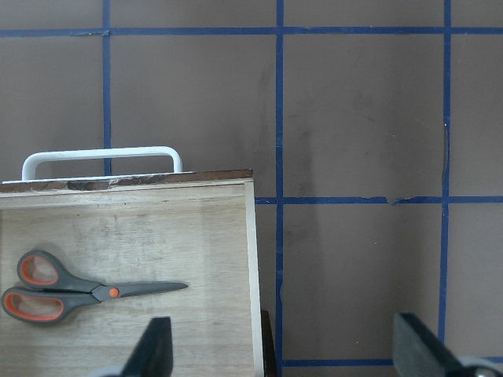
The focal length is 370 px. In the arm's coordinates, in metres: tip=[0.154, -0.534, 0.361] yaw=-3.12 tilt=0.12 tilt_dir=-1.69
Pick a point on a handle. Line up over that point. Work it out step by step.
Handle: pixel (34, 306)
Where the gripper would land: (260, 233)
Error right in the picture ~ -0.253 m
Error up in the picture ~ -0.063 m
Picture right, in the arm's axes = (cos(yaw), sin(yaw)) = (cos(-3.12), sin(-3.12)) = (-1.000, -0.022)
Picture up, in the arm's axes = (-sin(yaw), cos(yaw)) = (0.022, -1.000)
Move = error right * picture right + error up * picture up = -0.253 * (-1.000, -0.022) + (-0.063) * (0.022, -1.000) = (0.252, 0.069) m
Goal = tip + move = (0.154, -0.534) + (0.252, 0.069) = (0.406, -0.465) m
Length of the move = sqrt(0.252**2 + 0.069**2) = 0.261 m
Already lined up (within 0.02 m)? 0.261 >= 0.02, so no
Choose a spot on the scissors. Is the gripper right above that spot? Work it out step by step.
Scissors: pixel (60, 292)
Where the gripper would land: (260, 233)
Error right in the picture ~ -0.223 m
Error up in the picture ~ -0.047 m
Picture right, in the arm's axes = (cos(yaw), sin(yaw)) = (cos(-3.12), sin(-3.12)) = (-1.000, -0.022)
Picture up, in the arm's axes = (-sin(yaw), cos(yaw)) = (0.022, -1.000)
Move = error right * picture right + error up * picture up = -0.223 * (-1.000, -0.022) + (-0.047) * (0.022, -1.000) = (0.222, 0.052) m
Goal = tip + move = (0.154, -0.534) + (0.222, 0.052) = (0.376, -0.482) m
Length of the move = sqrt(0.222**2 + 0.052**2) = 0.228 m
Lined up (within 0.02 m)? 0.228 >= 0.02, so no
